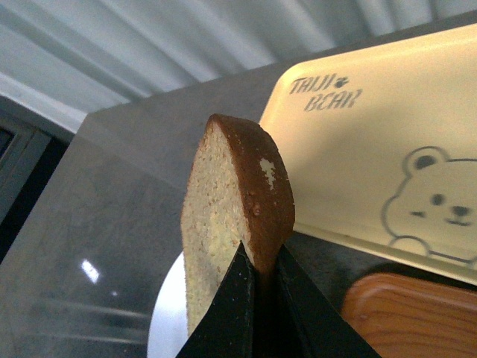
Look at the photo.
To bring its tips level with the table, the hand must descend 17 cm.
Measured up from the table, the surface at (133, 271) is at 0 cm.
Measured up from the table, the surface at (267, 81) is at 0 cm.
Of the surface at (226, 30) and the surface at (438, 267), the surface at (438, 267) is lower.
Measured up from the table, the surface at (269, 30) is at 5 cm.
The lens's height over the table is 25 cm.
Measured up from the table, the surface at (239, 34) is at 6 cm.
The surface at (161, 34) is 12 cm above the table.
